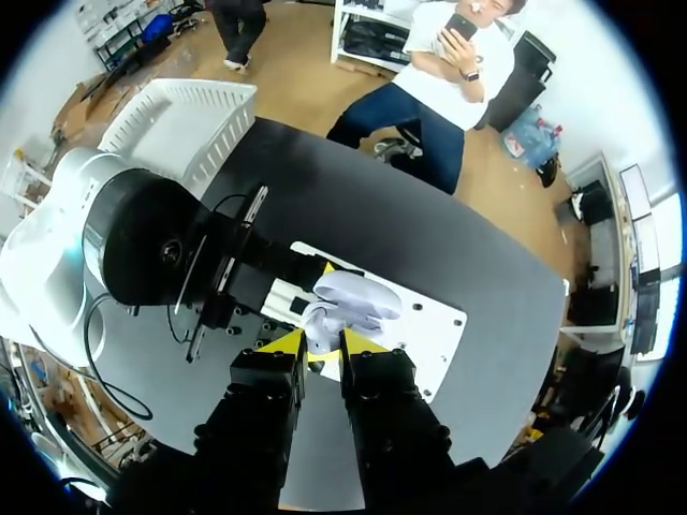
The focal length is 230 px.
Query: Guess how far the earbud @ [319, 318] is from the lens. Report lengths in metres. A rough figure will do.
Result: 0.11 metres
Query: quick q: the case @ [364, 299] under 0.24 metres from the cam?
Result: Yes
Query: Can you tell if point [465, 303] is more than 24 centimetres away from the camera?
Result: Yes
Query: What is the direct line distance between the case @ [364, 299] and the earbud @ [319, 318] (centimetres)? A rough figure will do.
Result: 3 centimetres
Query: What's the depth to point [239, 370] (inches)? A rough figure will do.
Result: 3 inches
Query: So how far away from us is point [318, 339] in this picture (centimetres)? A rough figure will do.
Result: 11 centimetres
